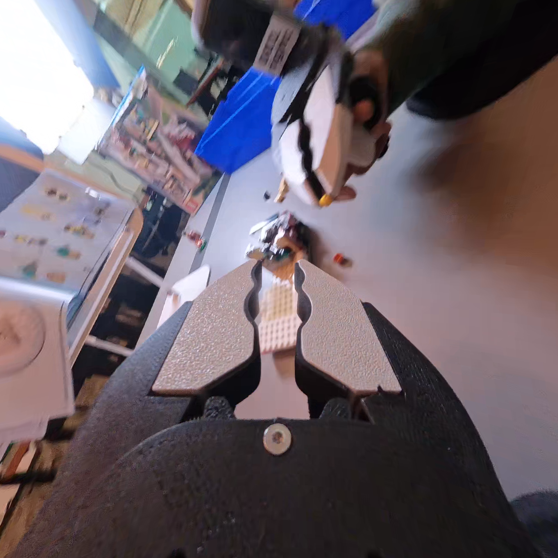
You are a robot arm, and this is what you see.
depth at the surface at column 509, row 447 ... 0.132 m
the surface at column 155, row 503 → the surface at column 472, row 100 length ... 0.362 m
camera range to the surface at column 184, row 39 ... 4.103 m
